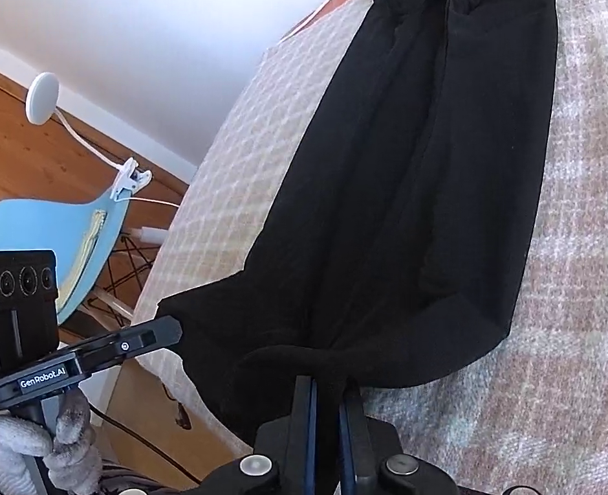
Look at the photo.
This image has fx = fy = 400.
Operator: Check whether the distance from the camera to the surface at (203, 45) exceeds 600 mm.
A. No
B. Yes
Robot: B
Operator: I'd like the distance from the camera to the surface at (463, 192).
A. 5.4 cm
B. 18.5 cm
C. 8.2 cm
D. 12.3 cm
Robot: B
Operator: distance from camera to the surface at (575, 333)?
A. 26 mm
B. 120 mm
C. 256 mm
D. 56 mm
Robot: B
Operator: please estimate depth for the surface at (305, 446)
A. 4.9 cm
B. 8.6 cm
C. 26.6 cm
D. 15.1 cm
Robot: B
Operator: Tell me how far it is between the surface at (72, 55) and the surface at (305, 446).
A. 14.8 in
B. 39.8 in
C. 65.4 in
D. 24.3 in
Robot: C
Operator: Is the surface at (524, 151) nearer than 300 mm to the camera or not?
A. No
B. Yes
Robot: B
